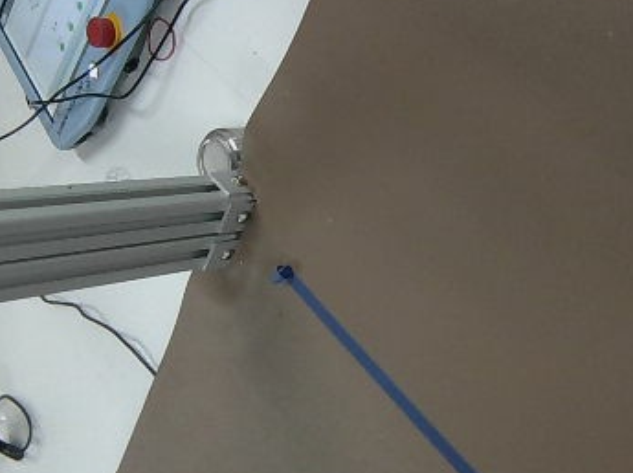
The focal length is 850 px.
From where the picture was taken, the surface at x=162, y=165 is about 86.3 centimetres away.
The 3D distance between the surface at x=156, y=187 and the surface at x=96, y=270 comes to 6.3 centimetres.
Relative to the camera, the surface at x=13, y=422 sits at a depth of 114.9 centimetres.
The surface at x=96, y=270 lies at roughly 54.5 centimetres from the camera.
